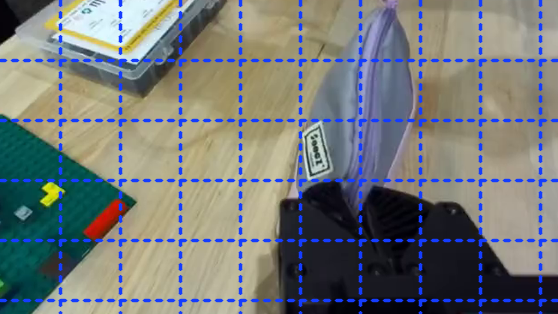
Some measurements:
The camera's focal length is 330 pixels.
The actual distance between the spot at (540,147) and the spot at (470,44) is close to 15.2 cm.
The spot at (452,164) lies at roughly 30.4 cm from the camera.
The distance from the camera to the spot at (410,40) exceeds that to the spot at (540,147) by 7.6 cm.
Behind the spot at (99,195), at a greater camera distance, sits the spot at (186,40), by 10.2 cm.
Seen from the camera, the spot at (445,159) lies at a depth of 30.7 cm.
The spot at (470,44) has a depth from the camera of 40.2 cm.
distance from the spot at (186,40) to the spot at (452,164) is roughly 30.0 cm
